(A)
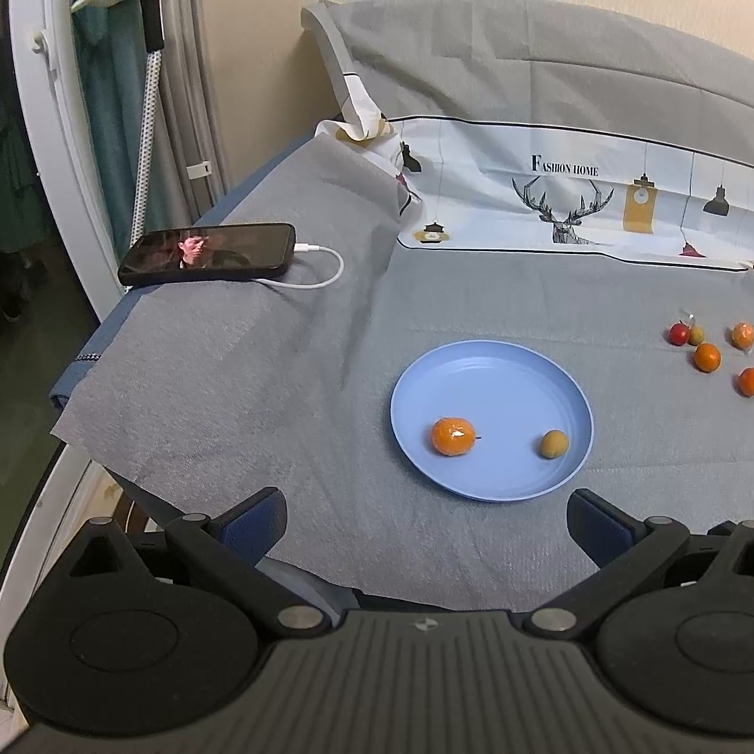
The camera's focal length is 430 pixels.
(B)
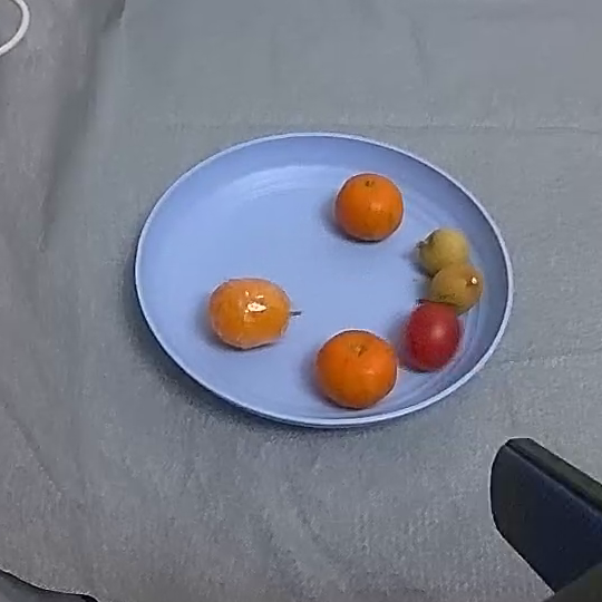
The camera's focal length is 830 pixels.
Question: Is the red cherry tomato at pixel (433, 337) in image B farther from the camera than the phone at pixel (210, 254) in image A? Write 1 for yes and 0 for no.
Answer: 1

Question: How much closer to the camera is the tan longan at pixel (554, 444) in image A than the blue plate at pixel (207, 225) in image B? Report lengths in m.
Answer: 0.077 metres

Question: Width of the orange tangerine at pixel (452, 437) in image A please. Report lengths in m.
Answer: 0.043 metres

